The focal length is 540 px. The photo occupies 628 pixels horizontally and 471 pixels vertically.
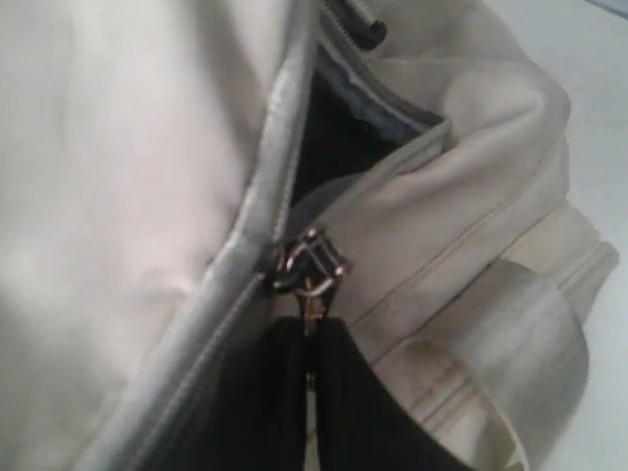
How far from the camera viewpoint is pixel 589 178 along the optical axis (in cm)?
36.1

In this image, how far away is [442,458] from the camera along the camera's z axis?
2.77 inches

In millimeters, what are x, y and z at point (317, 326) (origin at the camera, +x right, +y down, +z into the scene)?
(1, 18, 110)

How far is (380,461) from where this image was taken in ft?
0.23

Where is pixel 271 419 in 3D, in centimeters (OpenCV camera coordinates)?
(-0.6, 2.6, 7.9)

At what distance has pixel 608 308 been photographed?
30.7 centimetres

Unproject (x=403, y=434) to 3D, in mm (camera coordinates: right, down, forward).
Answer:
(12, 27, 75)

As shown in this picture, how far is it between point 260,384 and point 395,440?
0.03 meters

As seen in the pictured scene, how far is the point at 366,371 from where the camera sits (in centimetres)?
9.3

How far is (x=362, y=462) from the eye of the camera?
0.228 feet

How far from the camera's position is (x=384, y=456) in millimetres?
70

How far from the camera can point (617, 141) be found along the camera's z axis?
1.262 feet

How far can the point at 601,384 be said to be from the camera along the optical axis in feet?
0.93
